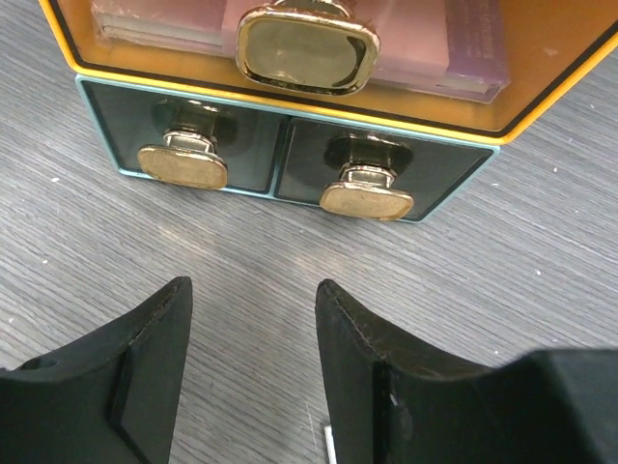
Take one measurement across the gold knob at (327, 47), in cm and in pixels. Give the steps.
Actual size ≈ 3.8 cm
Endpoints: (238, 47), (379, 47)
Apparent size = 379 - 238 = 141 px
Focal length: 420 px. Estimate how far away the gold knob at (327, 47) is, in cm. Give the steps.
Depth = focal length * actual size / apparent size = 420 * 3.8 / 141 = 11.3 cm
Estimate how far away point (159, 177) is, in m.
0.190
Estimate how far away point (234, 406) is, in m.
0.185
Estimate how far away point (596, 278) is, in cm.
22.2
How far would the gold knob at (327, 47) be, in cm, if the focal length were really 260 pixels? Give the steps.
Depth = focal length * actual size / apparent size = 260 * 3.8 / 141 = 7.0 cm
